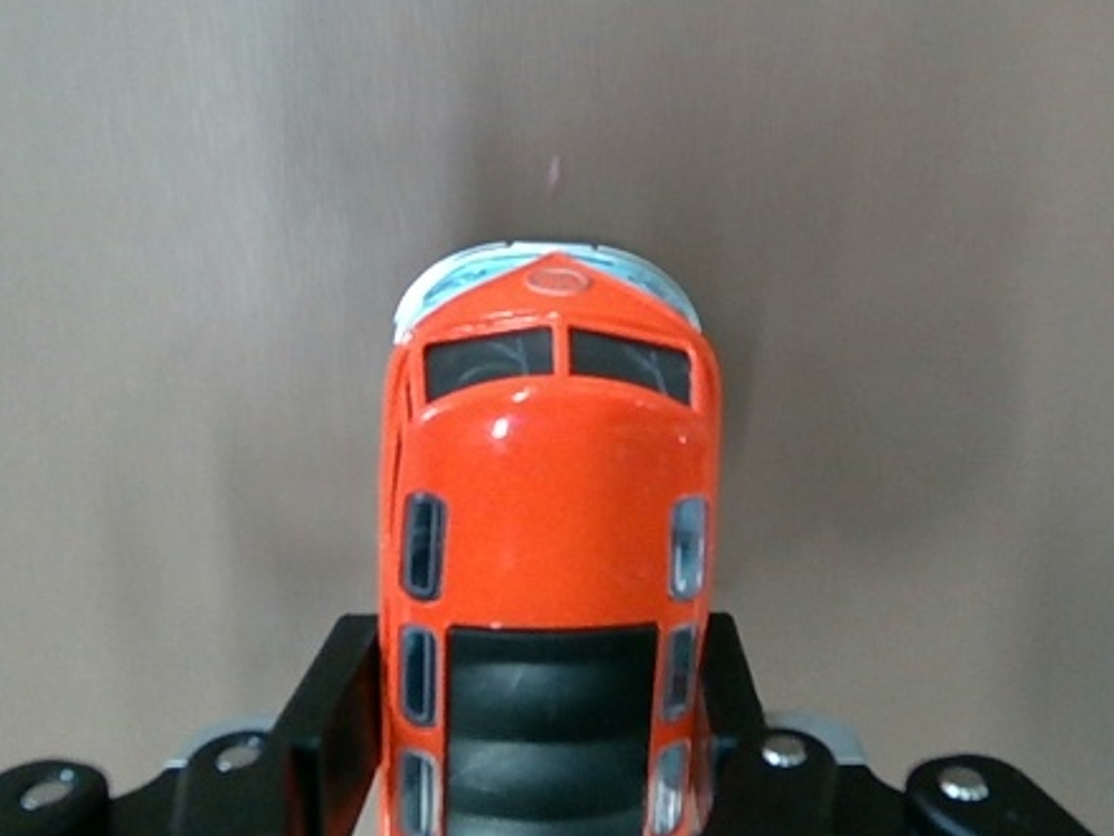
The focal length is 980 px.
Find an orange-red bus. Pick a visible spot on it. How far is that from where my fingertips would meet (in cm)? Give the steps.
Where the fingertips would meet: pixel (533, 663), depth ≈ 16.4 cm
Orange-red bus: pixel (550, 383), depth ≈ 12.3 cm
Ahead = object depth - fingertip depth = 12.3 - 16.4 = -4.1 cm
Right of the fingertips ≈ 0.5 cm
Down from the fingertips ≈ -5.1 cm
Total distance = sqrt(ahead^2 + right^2 + down^2) = sqrt((-4.1)^2 + 0.5^2 + (-5.1)^2) = 6.6 cm
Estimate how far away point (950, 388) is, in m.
0.179
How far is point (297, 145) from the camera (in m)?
0.161
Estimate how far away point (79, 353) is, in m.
0.163
